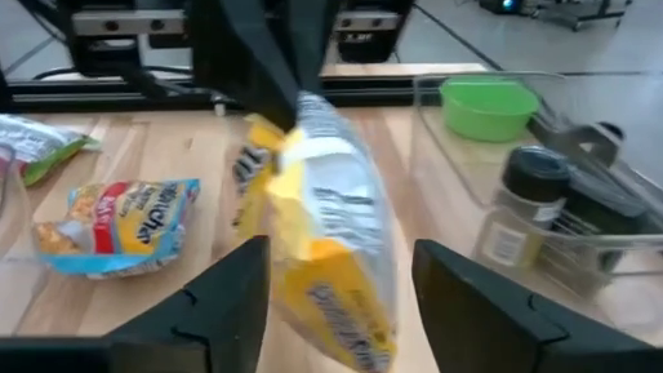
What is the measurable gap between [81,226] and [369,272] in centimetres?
26.0

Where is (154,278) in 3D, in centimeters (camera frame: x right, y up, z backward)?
(-14.5, -7.5, -33.5)

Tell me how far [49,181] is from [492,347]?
0.490 m

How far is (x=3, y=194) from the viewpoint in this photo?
39.6 centimetres

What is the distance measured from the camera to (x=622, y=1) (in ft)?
16.057

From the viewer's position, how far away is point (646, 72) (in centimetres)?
341.7

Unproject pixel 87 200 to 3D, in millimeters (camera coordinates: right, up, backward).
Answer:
(-205, -12, -339)

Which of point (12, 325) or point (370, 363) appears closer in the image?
point (370, 363)

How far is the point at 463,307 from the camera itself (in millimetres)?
79

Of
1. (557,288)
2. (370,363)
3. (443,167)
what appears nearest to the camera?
(370,363)

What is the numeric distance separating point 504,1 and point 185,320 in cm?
534.0

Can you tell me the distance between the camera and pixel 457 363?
83 mm

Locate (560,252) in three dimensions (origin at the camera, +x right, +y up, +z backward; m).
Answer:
(0.178, -0.051, -0.338)

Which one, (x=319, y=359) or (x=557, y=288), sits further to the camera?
(x=557, y=288)

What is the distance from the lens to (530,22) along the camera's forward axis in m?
4.495

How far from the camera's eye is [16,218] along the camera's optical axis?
1.252 ft

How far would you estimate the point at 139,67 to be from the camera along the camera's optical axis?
213mm

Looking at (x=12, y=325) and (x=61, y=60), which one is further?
(x=61, y=60)

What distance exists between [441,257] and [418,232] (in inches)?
12.39

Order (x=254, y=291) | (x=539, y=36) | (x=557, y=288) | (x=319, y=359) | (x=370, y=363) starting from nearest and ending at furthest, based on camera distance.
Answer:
(x=254, y=291) < (x=370, y=363) < (x=319, y=359) < (x=557, y=288) < (x=539, y=36)

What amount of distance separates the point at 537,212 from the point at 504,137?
0.262m

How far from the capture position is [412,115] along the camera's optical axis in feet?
1.983

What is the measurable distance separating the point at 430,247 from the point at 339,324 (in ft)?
0.135
